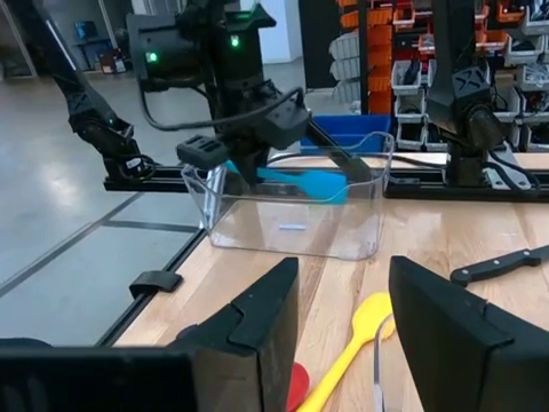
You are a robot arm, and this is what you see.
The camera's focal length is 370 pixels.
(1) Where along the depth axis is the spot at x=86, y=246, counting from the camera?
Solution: I'd say 225.5 cm.
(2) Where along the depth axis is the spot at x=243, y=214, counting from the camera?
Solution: I'd say 47.2 cm.
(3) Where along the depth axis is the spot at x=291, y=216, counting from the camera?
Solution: I'd say 45.2 cm.
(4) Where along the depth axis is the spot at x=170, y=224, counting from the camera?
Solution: I'd say 233.6 cm.
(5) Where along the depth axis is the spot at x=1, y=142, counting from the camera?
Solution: I'd say 449.1 cm.
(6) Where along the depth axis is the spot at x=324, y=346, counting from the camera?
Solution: I'd say 33.6 cm.
